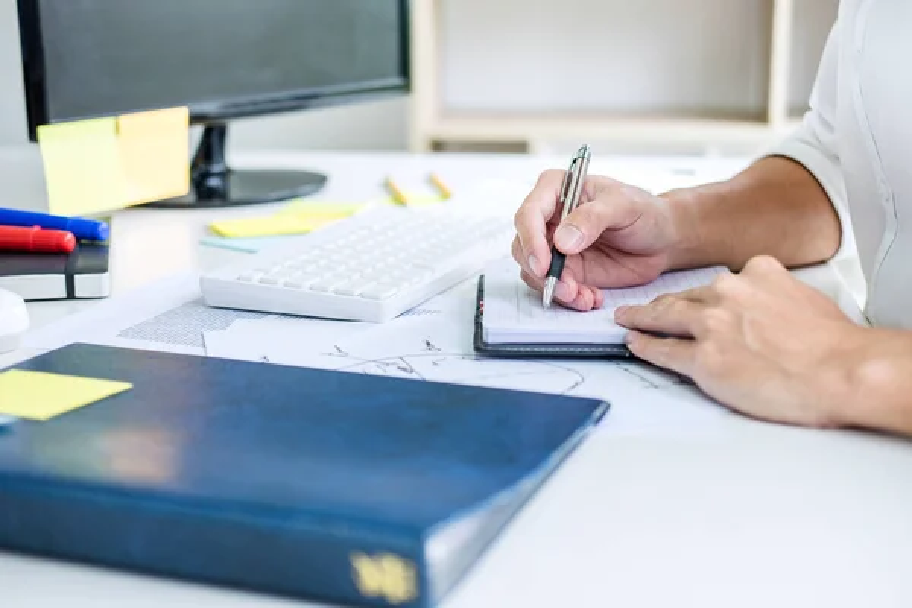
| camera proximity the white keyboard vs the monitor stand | The white keyboard |
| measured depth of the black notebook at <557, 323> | 4.3 ft |
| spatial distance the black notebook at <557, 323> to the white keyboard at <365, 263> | 0.8 ft |
